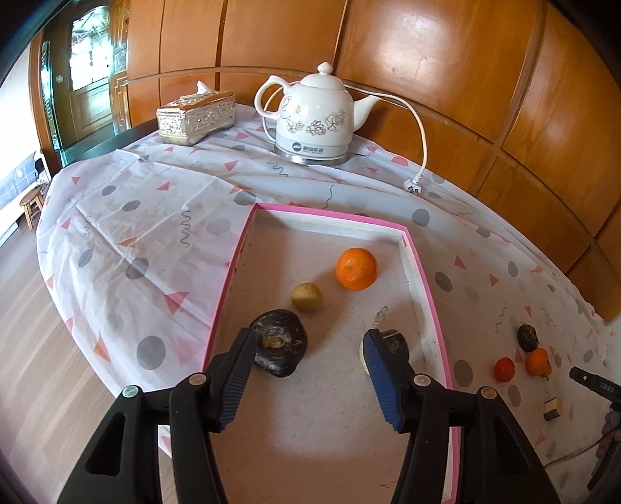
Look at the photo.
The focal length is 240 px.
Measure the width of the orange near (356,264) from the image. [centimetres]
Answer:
Approx. 3.9 centimetres.
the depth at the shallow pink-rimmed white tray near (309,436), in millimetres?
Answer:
Approx. 143 millimetres.
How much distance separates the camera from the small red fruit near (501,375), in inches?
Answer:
Approx. 7.2 inches.
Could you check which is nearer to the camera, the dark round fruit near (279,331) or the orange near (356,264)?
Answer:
The dark round fruit.
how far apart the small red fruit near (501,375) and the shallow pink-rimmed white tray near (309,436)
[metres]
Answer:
Approx. 0.218 metres.
